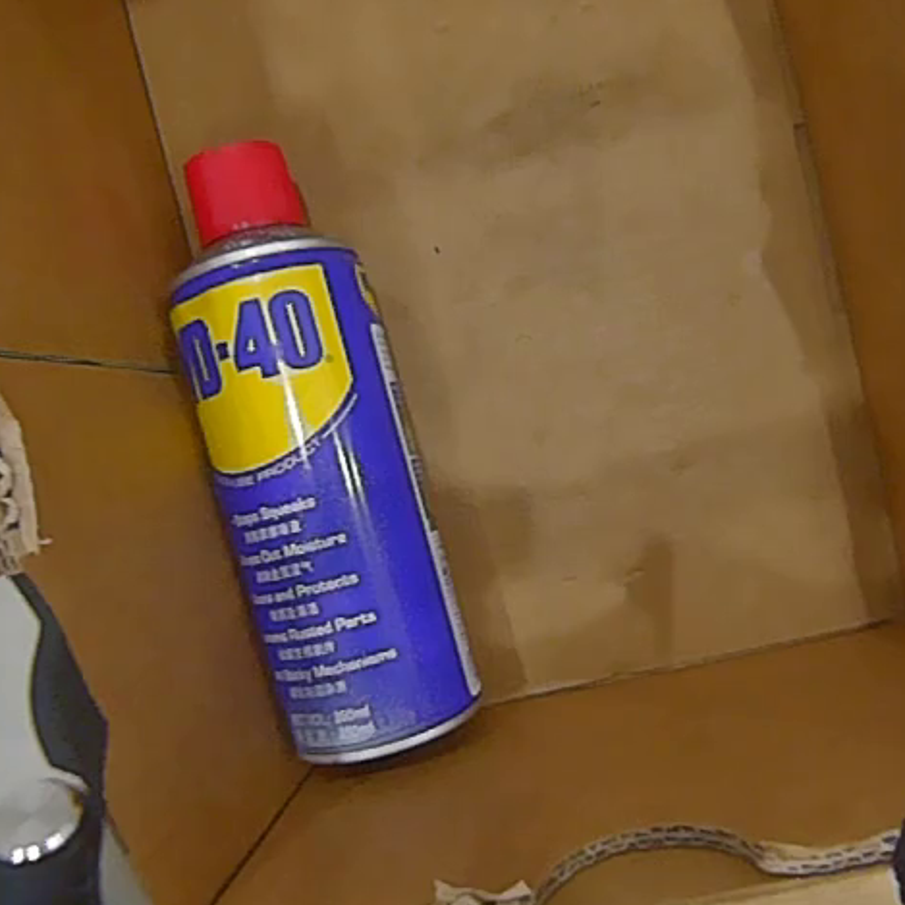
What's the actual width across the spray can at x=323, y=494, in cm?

6.2 cm

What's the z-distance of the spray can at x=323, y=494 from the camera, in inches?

10.8 in

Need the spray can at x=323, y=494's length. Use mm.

193 mm

